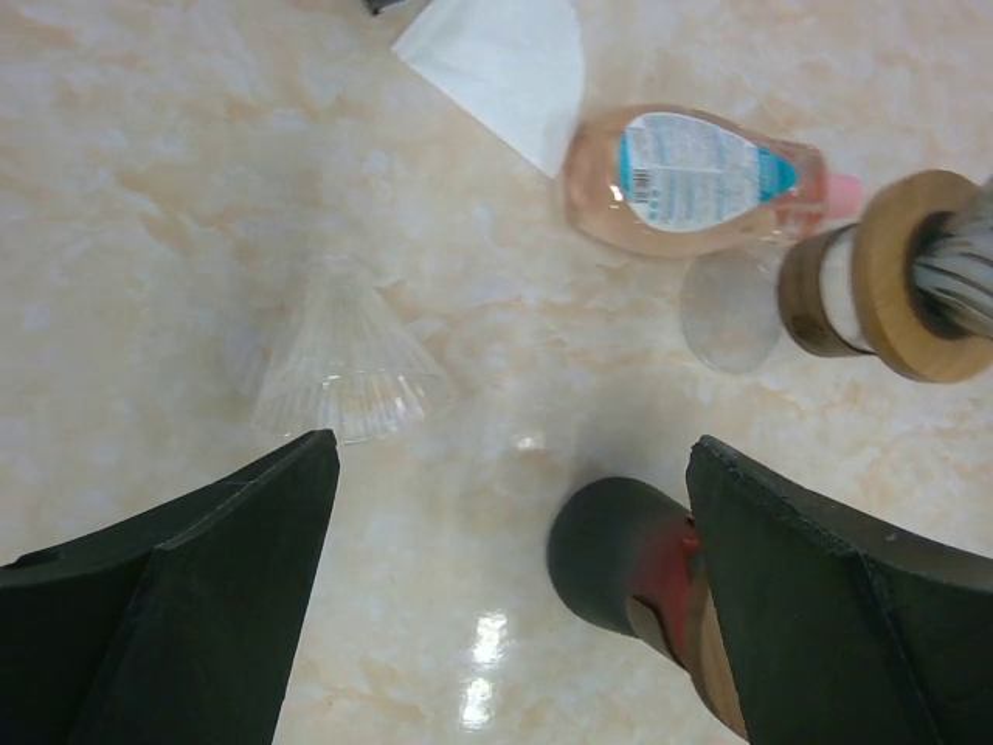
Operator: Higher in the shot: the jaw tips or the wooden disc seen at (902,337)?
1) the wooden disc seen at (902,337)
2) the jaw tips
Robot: 1
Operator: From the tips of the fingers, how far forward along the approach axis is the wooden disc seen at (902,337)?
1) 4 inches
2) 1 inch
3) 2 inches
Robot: 1
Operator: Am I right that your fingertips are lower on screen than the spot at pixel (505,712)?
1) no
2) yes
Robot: 1
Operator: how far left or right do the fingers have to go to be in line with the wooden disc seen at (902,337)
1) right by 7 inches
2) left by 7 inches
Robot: 1
